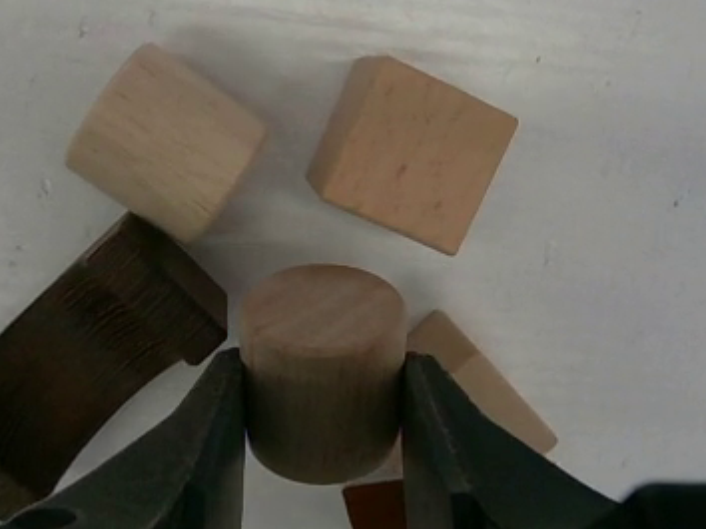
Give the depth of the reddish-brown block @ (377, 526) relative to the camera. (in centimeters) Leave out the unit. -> 16.6
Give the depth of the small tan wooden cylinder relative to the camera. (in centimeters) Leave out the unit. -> 12.6
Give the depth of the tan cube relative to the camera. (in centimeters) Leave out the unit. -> 14.6
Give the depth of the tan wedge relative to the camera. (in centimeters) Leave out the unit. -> 17.4
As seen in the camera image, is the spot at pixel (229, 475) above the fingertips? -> no
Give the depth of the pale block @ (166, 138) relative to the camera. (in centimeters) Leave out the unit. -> 14.0
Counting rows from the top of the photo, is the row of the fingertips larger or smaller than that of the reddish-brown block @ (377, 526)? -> smaller
